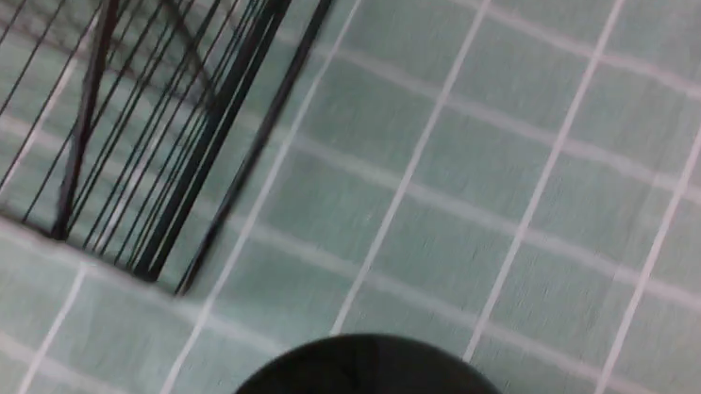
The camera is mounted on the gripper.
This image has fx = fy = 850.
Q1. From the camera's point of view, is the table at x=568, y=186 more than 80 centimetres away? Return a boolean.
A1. false

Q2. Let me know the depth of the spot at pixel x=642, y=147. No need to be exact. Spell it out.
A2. thirty-five centimetres

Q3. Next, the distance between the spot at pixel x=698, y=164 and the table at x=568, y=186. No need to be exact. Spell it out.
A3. five centimetres

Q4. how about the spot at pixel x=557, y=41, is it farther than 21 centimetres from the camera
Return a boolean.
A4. true

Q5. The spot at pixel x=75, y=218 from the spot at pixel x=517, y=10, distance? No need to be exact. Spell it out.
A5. twenty centimetres

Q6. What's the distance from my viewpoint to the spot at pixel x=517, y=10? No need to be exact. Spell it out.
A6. thirty-seven centimetres

